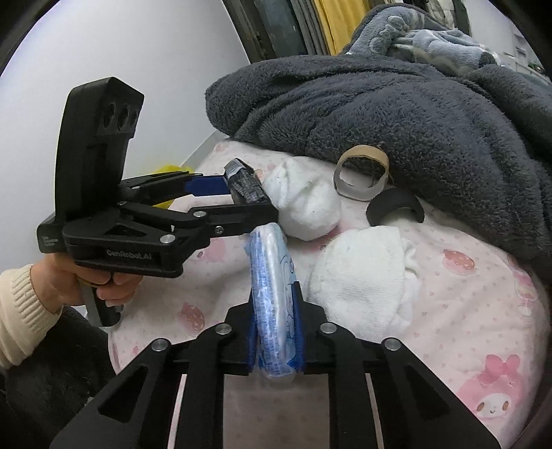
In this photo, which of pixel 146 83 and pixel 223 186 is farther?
pixel 146 83

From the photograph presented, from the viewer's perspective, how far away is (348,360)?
0.06 metres

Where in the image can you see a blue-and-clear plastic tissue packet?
[272, 286]

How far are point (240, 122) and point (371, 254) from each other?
10.94 inches

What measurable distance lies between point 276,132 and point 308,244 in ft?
0.51

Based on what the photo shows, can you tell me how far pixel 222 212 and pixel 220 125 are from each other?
0.921 ft

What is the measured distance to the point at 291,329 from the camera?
0.08m

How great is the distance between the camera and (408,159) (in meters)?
0.14

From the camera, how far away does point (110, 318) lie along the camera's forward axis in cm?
14.4

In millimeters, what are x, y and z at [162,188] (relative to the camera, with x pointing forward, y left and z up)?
(158, 95, 38)

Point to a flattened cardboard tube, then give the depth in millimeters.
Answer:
(362, 172), 187 millimeters

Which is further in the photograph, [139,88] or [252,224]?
[139,88]

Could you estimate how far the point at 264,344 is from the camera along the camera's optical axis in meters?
0.08

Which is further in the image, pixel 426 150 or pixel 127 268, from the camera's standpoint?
pixel 426 150

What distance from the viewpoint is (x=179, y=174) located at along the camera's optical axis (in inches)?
7.29

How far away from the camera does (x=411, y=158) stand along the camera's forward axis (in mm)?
135

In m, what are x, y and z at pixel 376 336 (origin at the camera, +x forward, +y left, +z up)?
(0.083, -0.047, -0.048)

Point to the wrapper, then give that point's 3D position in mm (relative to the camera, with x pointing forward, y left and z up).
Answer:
[246,184], at (137, 19, 32)

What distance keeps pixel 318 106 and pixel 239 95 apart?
5.10 inches

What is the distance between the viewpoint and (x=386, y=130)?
0.475 feet
